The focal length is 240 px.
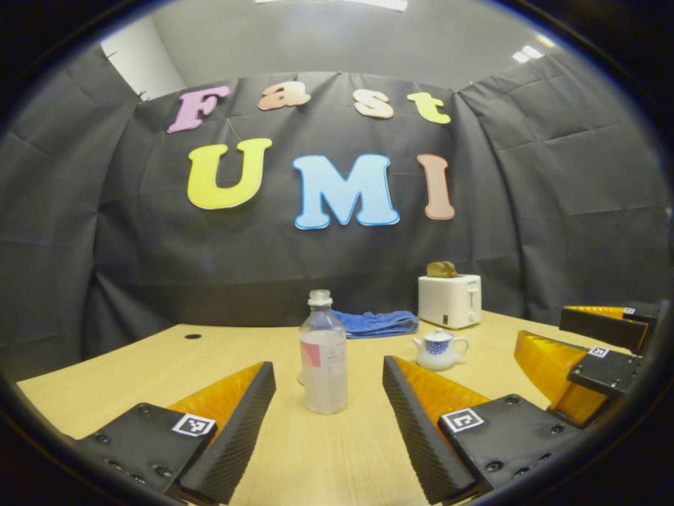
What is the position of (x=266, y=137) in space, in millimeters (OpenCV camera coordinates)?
(-282, -545, 842)

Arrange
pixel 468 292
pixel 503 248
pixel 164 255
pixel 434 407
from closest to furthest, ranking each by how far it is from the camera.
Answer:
pixel 434 407, pixel 468 292, pixel 164 255, pixel 503 248

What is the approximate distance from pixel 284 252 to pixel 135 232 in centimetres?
67.0

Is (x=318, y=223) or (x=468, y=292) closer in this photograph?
(x=468, y=292)

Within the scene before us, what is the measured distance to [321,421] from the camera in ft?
0.82

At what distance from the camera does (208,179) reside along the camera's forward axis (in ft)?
2.58

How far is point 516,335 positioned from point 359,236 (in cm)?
62.1

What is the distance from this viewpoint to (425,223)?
2.788ft

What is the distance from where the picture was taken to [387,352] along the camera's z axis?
0.52 metres

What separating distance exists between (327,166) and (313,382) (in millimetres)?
803

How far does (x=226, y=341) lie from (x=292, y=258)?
1.236ft

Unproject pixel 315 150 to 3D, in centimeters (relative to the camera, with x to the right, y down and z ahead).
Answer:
(-7.9, -46.0, 85.0)

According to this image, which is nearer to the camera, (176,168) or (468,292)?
(468,292)

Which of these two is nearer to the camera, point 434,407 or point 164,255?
point 434,407

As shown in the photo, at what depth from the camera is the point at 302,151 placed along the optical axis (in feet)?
2.77

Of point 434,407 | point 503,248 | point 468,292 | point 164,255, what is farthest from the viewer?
point 503,248

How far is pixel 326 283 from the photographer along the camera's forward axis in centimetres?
78.5

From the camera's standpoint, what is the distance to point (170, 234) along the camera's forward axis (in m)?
0.74

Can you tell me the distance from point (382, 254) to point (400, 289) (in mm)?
159

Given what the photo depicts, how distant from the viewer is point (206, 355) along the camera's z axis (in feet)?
1.61

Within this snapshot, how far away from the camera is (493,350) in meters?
0.41

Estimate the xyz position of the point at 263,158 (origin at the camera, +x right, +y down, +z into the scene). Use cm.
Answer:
(-28.0, -42.2, 82.6)

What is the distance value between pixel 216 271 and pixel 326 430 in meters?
0.69
